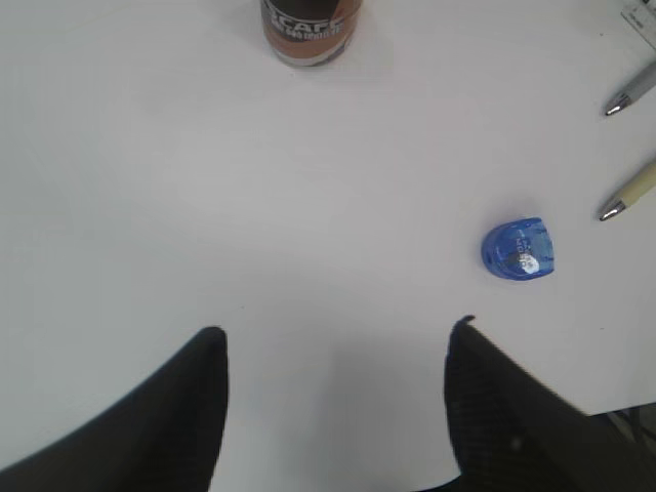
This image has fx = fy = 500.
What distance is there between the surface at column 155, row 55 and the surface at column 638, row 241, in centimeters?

33.1 cm.

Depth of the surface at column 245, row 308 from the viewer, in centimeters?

31.3 cm.

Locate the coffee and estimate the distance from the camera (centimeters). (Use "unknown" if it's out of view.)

column 311, row 25, 25.8 cm

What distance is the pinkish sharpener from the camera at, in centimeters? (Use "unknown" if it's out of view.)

unknown

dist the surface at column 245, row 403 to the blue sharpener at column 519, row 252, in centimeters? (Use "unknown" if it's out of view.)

19.0 cm.

